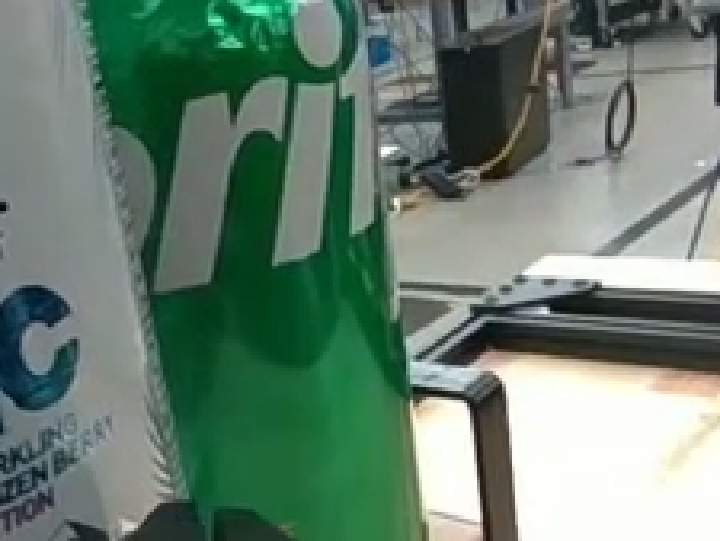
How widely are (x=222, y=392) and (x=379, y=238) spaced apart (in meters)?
0.036

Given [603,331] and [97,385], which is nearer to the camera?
[97,385]

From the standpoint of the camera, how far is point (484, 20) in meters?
4.717

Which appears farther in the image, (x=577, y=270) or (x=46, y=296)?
(x=577, y=270)

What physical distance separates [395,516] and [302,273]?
48 mm

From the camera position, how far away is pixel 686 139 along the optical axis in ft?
14.596

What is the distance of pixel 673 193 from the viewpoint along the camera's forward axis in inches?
151.14

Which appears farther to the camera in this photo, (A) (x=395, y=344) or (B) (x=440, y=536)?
(B) (x=440, y=536)

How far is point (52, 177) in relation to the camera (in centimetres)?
9.8

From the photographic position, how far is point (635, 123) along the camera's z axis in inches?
189.13

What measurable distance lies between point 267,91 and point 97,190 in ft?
0.139

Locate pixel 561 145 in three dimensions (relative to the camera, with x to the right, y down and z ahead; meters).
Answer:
(0.786, -0.501, 4.642)

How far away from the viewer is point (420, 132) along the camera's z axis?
4.853 metres

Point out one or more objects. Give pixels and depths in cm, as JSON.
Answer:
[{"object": "green Sprite can", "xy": [264, 203], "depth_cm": 14.5}]

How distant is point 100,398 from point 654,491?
44.1 cm

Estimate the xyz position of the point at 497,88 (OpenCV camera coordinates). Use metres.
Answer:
(0.490, -0.689, 4.284)

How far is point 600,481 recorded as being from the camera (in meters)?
0.521

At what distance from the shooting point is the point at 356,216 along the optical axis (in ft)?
0.516
